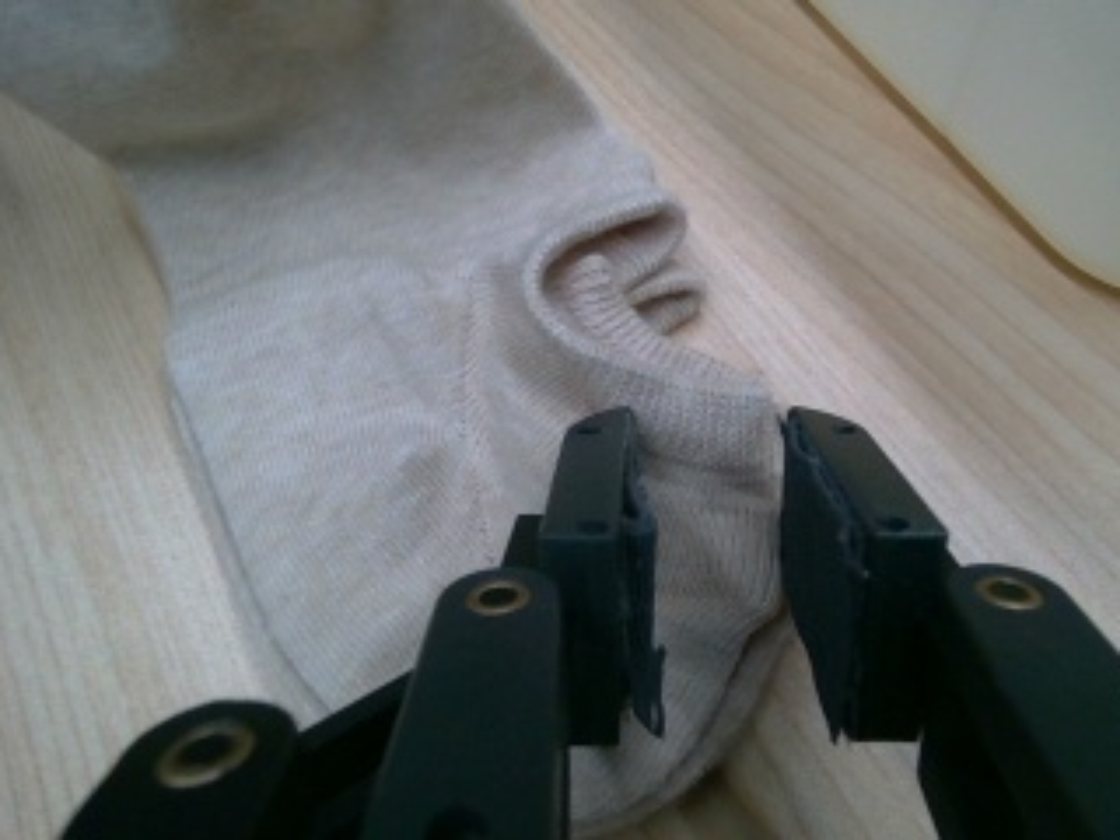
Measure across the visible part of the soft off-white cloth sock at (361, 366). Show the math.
Real size ≈ 8.2 cm
Endpoints: (193, 458), (670, 199)
Apparent size = sqrt((670 - 193)^2 + (458 - 199)^2) = 543 px
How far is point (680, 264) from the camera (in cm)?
13.6
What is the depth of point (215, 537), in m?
0.111
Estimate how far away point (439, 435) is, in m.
0.105
